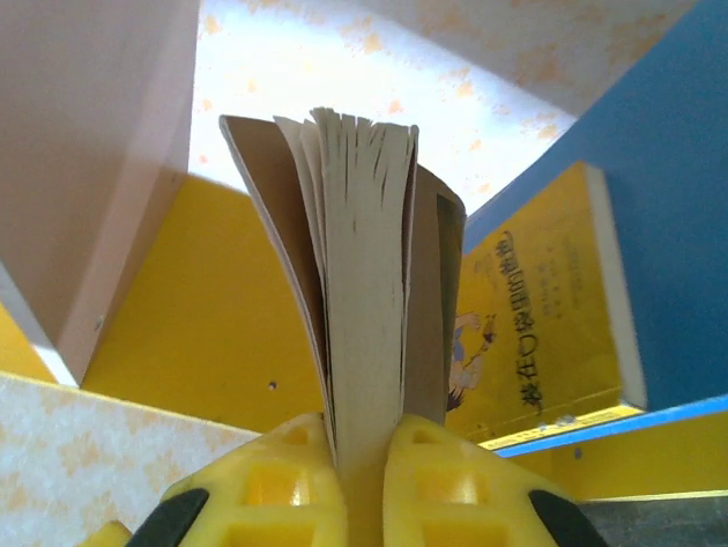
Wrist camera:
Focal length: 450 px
Distance from camera: which is greater, the yellow book at column 536, row 342 or the spot at pixel column 677, row 257?
yellow book at column 536, row 342
i need the depth for the spot at pixel column 667, row 310
Measure in cm. Digits only.
19.2
Estimate the extra distance from the camera to the spot at pixel column 200, row 127 compared with the spot at pixel column 675, row 479. Measure in cm. Digits only.
41.4
Is the spot at pixel column 671, row 470 in front of the spot at pixel column 286, row 229, as seen from the camera? Yes or no?
no
Estimate the real-world distance between the yellow book at column 536, row 342 and the spot at pixel column 671, row 470. Measure in cm. Digits only.
15.6
How far into the scene is the spot at pixel column 316, row 501, counting from the camera? Measure in cm. Digits only.
6.2
Judging from the image, how far is the spot at pixel column 316, row 501 from the spot at pixel column 286, row 229? Measure in cm. Digits only.
4.4
